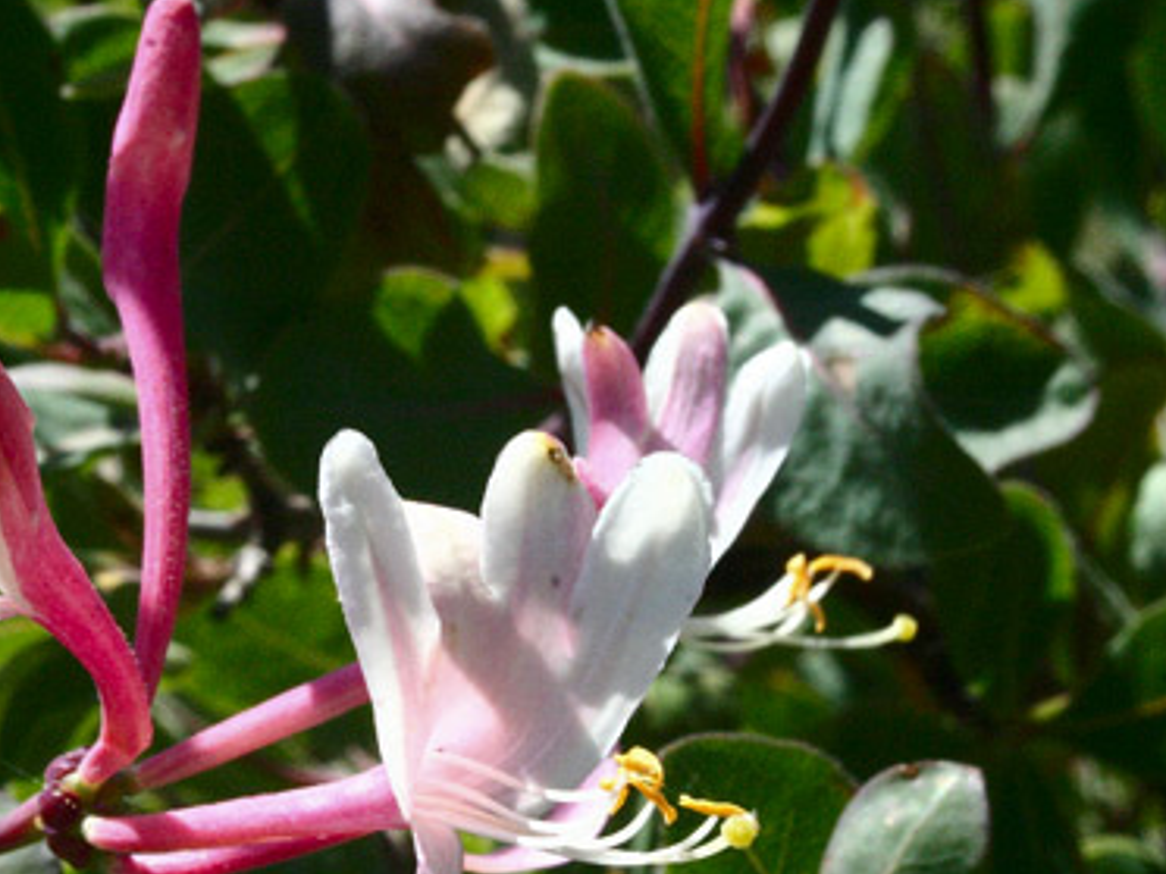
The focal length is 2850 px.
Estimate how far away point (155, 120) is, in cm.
15.4
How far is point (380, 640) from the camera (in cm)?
13.4
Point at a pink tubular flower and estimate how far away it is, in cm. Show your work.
Pixel: (4, 433)
Endpoints: (79, 778), (180, 1)
Size in the image = sqrt((180 - 79)^2 + (778 - 1)^2) = 784 px
Real size ≈ 3.9 cm
Depth = focal length * real size / size in the image = 2850 * 3.9 / 784 = 14.2 cm
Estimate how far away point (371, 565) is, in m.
0.133
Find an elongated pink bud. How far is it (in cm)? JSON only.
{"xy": [158, 308], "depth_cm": 15.4}
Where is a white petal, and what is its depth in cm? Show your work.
Pixel: (380, 599)
Endpoints: (349, 433), (412, 812)
Size in the image = sqrt((412 - 349)^2 + (812 - 433)^2) = 384 px
Real size ≈ 1.8 cm
Depth = focal length * real size / size in the image = 2850 * 1.8 / 384 = 13.4 cm
